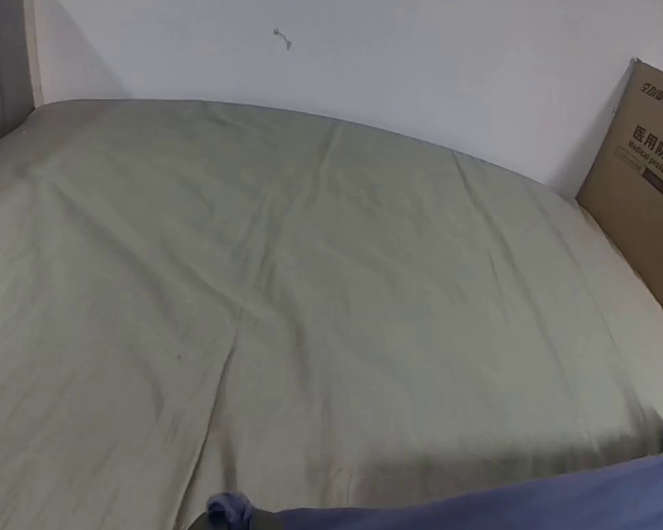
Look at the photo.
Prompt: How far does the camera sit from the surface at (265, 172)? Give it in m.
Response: 0.559

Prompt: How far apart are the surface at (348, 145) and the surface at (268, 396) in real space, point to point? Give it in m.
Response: 0.597

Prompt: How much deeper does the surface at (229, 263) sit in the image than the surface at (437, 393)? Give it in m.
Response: 0.060

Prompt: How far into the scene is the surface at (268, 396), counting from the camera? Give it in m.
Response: 0.260

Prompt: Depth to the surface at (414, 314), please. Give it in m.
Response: 0.380

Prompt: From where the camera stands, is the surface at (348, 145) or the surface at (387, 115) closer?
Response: surface at (348, 145)

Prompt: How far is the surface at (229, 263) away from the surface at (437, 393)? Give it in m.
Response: 0.224

